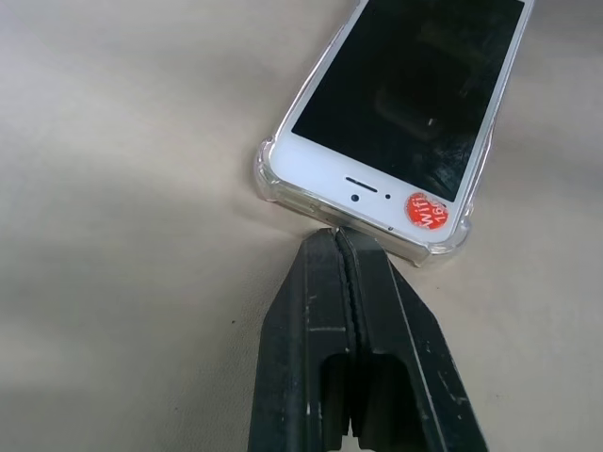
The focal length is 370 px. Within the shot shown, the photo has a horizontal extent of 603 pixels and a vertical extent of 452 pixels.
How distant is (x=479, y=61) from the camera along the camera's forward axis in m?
0.125

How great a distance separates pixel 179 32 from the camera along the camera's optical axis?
0.409 ft

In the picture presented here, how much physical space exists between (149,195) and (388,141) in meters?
0.071

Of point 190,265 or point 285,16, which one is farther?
point 285,16

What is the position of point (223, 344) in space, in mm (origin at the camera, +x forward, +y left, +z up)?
(89, 19, -28)

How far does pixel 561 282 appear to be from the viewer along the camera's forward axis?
0.110 metres

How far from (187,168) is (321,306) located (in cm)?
6.5

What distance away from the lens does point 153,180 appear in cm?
10.4

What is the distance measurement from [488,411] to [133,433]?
85 millimetres

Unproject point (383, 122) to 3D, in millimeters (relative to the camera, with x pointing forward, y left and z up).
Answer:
(113, -25, 32)

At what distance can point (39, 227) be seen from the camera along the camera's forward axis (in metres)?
0.096

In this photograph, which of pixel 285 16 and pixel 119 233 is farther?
pixel 285 16

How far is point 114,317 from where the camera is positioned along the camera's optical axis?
8.9 cm

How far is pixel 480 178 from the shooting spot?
4.73 inches

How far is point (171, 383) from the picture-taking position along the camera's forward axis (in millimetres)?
84

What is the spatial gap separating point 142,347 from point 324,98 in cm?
8.5
